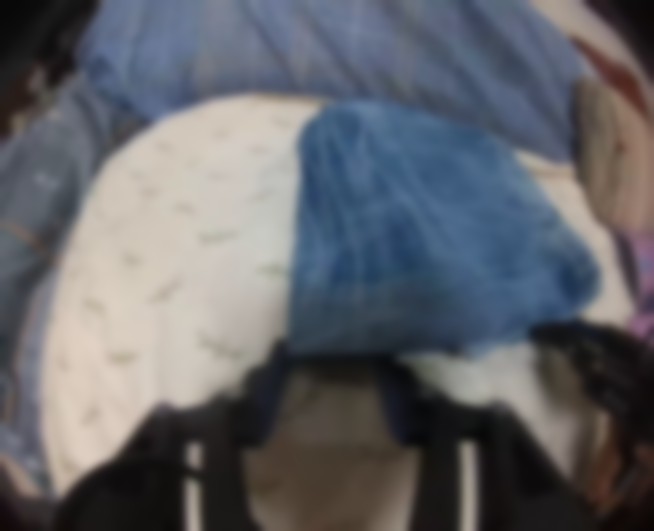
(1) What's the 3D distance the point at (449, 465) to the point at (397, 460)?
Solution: approx. 0.086 m
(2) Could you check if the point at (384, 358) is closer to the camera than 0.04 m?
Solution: no
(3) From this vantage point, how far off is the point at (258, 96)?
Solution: approx. 0.263 m
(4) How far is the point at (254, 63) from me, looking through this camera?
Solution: approx. 0.237 m
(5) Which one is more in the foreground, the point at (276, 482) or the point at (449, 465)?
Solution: the point at (449, 465)
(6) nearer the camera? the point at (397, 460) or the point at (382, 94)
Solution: the point at (397, 460)
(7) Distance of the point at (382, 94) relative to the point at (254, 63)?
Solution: approx. 0.175 m
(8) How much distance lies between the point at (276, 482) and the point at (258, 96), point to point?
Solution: approx. 0.384 m
